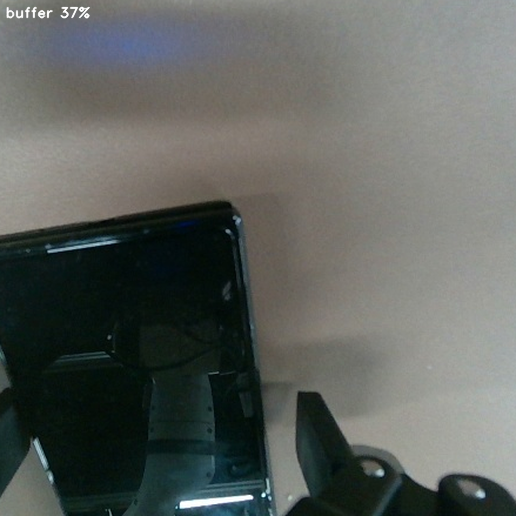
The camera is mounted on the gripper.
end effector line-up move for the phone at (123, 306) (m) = left 0.01 / up 0.05
